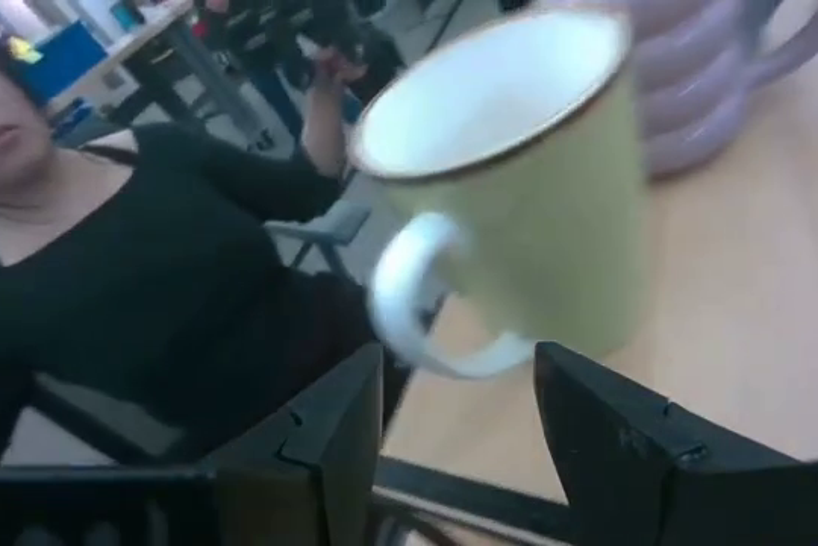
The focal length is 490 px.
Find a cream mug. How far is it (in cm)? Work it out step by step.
Location: (550, 229)
Edge pixels: (394, 204), (645, 180)
Span in pixels = √((645 − 394)² + (204 − 180)²) = 252 px
True span ≈ 8.8 cm
Distance from the camera = focal length × true span ÷ span in pixels = 490 × 8.8 ÷ 252 = 17.1 cm
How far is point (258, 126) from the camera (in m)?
3.176
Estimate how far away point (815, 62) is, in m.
0.262
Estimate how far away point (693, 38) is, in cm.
21.2
